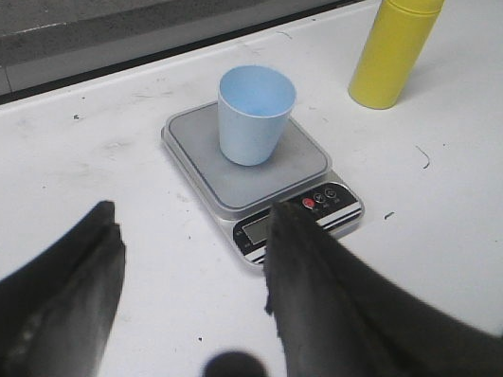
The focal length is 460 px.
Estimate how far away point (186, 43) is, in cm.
66.8
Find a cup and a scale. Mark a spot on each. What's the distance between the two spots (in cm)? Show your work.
Cup: at (258, 97), depth: about 47.7 cm
Scale: at (239, 194), depth: about 45.2 cm
Gap across the image: about 9.9 cm
Depth gap = 47.7 - 45.2 = 2.5 cm
Distance = sqrt(gap across the image^2 + depth gap^2) = sqrt(9.9^2 + 2.5^2) = 10.2 cm
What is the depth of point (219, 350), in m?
0.383
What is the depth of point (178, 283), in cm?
42.1
